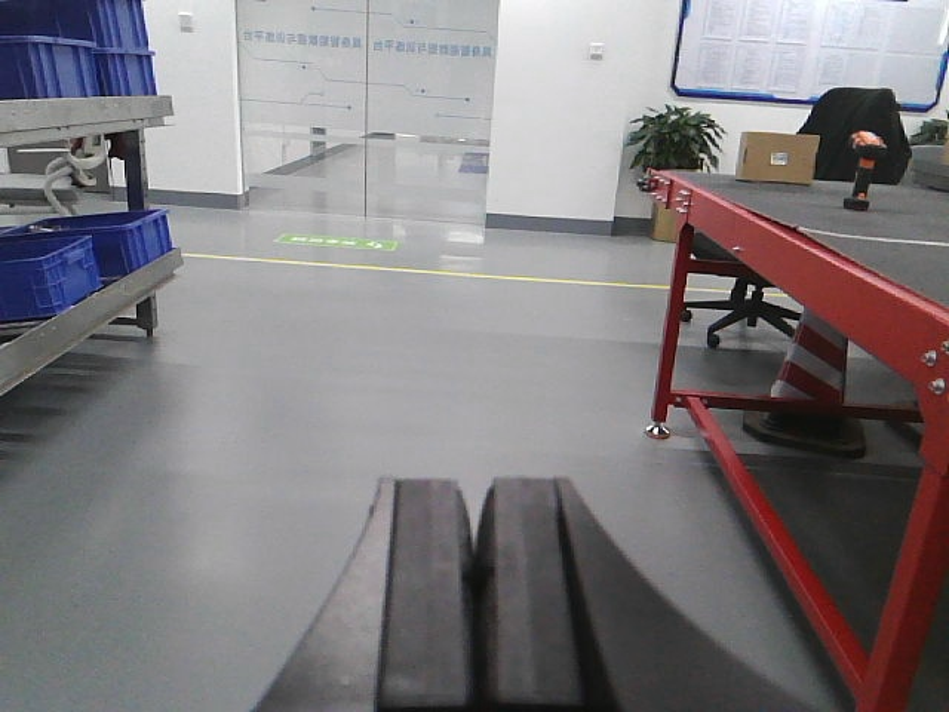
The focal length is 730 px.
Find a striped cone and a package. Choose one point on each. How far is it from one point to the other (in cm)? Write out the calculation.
Striped cone: at (811, 374), depth ≈ 224.8 cm
Package: at (768, 156), depth ≈ 228.2 cm
Offset in the image plane ≈ 68.7 cm
Depth offset = 228.2 - 224.8 = 3.4 cm
Total distance = √(offset in the image plane² + depth offset²) = √(68.7² + 3.4²) = 68.8 cm
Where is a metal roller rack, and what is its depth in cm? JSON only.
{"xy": [123, 117], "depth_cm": 219.6}
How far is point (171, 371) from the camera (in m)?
2.517
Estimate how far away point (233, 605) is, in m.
1.447
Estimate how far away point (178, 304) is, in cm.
322.4
